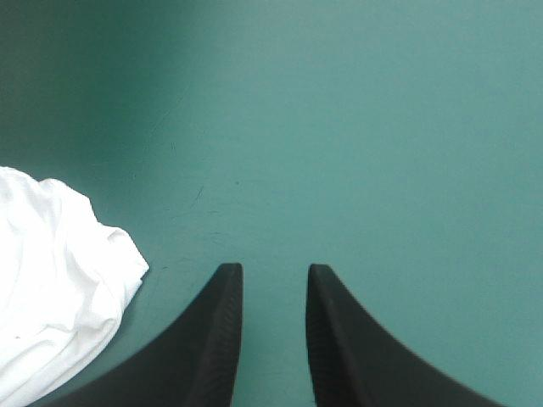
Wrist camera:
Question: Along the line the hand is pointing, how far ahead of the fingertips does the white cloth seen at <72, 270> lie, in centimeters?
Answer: 22.4

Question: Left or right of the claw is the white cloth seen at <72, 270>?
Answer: left

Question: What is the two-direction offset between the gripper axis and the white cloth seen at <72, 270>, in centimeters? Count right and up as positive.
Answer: -18.0, -13.4

